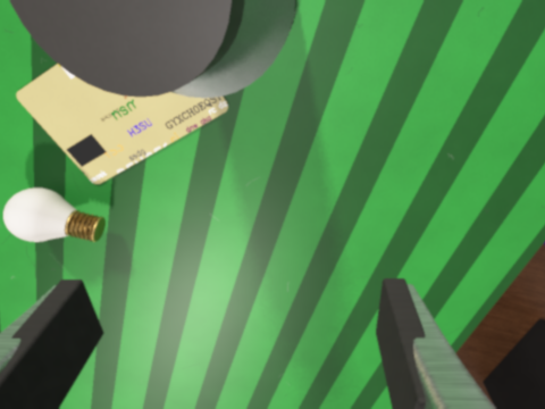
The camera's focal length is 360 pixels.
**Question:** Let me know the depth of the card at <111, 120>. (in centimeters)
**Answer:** 18.0 cm

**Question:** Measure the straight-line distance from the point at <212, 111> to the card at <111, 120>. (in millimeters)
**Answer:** 50 mm

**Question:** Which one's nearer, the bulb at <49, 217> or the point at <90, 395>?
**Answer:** The bulb at <49, 217>

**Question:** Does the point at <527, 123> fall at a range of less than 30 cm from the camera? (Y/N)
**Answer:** Y

